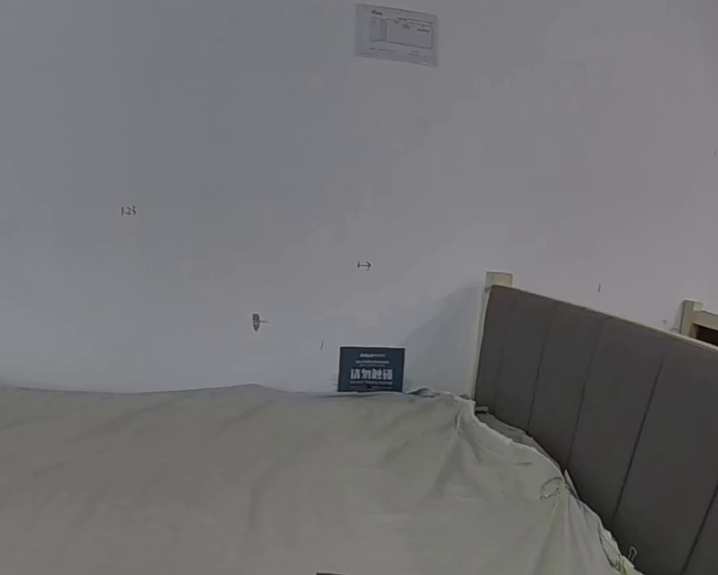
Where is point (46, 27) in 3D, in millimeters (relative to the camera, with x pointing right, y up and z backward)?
(-836, 781, -1003)

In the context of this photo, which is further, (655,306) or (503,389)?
(655,306)

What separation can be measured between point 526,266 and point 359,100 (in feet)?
2.114

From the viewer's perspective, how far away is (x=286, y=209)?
3.854ft

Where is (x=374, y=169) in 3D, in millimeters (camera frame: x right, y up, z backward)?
(42, 308, -1203)

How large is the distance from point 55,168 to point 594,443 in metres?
1.365

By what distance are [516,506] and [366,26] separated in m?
1.179

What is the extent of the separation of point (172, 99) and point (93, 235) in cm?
40.5

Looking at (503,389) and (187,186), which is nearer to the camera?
(503,389)

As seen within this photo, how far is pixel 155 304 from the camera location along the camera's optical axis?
1135 mm

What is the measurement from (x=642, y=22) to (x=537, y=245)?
3.117 ft

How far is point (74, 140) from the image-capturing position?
3.472 feet

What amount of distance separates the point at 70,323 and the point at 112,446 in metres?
0.511

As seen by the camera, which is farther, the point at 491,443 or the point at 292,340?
the point at 292,340

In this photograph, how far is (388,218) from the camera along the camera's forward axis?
122.2cm

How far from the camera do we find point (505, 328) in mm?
1056

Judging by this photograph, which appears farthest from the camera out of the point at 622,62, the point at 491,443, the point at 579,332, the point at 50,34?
the point at 622,62

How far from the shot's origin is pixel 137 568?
44.1 centimetres

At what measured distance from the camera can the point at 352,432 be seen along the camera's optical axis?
903 millimetres

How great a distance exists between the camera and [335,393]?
114.6 cm

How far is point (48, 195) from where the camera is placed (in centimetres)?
105.8

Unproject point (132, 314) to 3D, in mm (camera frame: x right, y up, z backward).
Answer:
(-590, -53, -1126)

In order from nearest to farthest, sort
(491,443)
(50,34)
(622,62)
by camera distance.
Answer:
(491,443) < (50,34) < (622,62)
